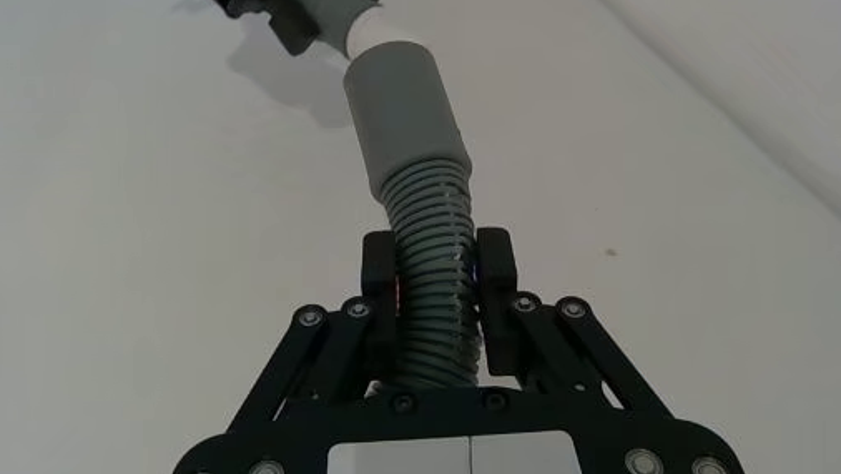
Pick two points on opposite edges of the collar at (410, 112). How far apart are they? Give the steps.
Real size: about 2.7 cm
Edge pixels: (356, 131), (447, 100)
Size in the image = sqrt((447 - 356)^2 + (131 - 100)^2) = 96 px
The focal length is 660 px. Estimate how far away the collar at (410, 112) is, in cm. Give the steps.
Depth = focal length * real size / size in the image = 660 * 2.7 / 96 = 18.6 cm
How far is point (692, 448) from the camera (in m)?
0.11
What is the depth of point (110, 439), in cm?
24.1
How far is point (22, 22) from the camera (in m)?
0.39
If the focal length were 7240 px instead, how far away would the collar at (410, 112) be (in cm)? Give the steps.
Depth = focal length * real size / size in the image = 7240 * 2.7 / 96 = 203.6 cm
